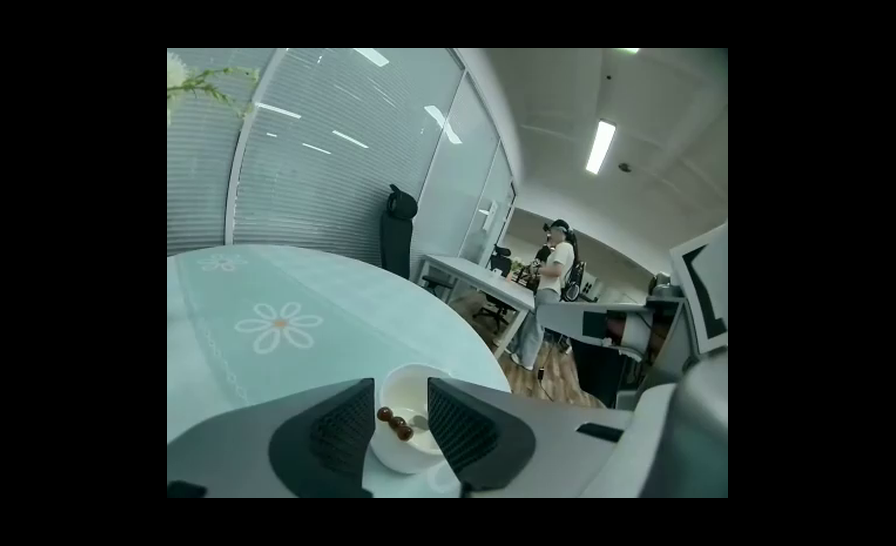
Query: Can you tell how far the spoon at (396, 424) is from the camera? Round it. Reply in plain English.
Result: In this image, the depth of the spoon at (396, 424) is roughly 9 centimetres.
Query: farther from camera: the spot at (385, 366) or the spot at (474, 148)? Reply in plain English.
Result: Between the spot at (385, 366) and the spot at (474, 148), the more distant from the lens is the spot at (474, 148).
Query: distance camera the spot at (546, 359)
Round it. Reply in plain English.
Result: The spot at (546, 359) is at a depth of 238 centimetres.
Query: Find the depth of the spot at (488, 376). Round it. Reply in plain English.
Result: Relative to the camera, the spot at (488, 376) sits at a depth of 35 centimetres.
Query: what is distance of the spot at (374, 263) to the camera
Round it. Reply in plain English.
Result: From the viewpoint of this photo, the spot at (374, 263) is 111 centimetres away.
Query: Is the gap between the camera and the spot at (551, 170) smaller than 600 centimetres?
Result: yes
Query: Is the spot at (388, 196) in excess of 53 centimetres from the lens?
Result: yes
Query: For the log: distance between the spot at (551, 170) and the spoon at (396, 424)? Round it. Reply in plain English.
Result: The spot at (551, 170) and the spoon at (396, 424) are 488 centimetres apart.
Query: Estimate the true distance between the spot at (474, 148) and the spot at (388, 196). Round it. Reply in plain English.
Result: The spot at (474, 148) and the spot at (388, 196) sit about 119 centimetres from each other.
